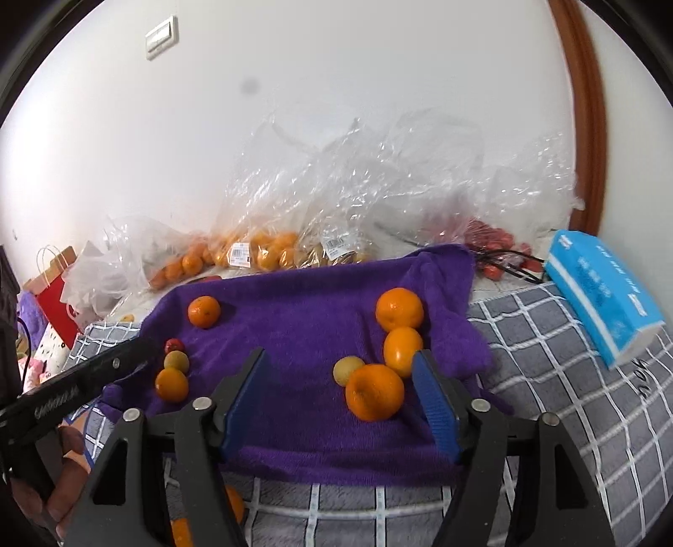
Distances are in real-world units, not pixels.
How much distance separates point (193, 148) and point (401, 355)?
489 mm

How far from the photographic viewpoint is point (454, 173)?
23.1 centimetres

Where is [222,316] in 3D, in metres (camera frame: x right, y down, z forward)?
(-0.143, 0.036, 0.289)

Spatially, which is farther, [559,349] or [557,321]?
[557,321]

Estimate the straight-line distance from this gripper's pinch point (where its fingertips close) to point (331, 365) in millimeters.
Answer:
91

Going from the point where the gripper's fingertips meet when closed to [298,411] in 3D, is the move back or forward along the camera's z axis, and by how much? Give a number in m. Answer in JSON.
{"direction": "forward", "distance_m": 0.052}

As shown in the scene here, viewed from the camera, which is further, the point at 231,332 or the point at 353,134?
the point at 353,134

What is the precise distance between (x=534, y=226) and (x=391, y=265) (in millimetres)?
248

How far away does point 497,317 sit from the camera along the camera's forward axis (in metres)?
0.22

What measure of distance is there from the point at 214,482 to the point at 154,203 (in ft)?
1.98

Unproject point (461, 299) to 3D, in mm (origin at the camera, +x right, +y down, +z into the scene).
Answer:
(123, 13, 247)

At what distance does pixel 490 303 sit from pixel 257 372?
0.775 ft

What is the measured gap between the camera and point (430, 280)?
23.9 centimetres

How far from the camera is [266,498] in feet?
0.42

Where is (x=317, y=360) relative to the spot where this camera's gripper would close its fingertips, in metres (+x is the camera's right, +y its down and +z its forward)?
(-0.022, 0.028, 0.091)

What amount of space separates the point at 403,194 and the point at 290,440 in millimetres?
259

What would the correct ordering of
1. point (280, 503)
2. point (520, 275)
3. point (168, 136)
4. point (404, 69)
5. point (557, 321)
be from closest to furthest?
point (280, 503), point (557, 321), point (520, 275), point (404, 69), point (168, 136)

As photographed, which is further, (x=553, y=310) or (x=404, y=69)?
(x=404, y=69)

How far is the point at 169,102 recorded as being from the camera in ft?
1.05

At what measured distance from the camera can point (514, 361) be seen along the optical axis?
0.582 feet

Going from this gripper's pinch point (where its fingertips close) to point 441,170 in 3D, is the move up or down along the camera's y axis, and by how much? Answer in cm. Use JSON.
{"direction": "up", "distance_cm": 15.7}

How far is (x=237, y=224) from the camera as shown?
0.39 metres

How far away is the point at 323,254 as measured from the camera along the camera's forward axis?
0.34 meters

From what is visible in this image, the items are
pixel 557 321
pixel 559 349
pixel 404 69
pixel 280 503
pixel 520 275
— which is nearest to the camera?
pixel 280 503

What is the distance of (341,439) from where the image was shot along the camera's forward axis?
0.516 feet

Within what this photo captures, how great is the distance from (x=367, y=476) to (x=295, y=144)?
1.186 feet

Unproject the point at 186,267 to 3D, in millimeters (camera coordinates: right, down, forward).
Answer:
(-278, -34, 404)
